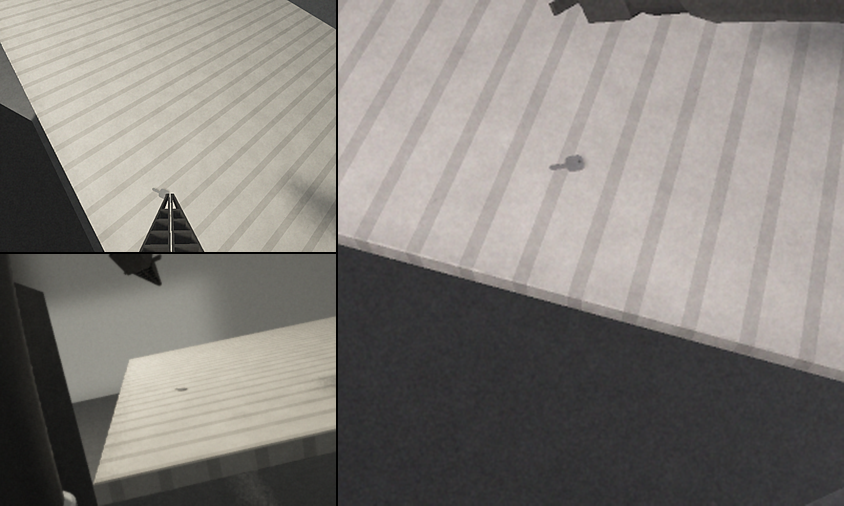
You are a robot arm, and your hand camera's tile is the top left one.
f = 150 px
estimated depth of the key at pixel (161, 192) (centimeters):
34.6
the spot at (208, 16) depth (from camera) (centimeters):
64.5
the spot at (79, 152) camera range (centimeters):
37.4
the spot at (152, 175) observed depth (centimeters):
36.3
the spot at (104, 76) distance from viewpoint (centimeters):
47.4
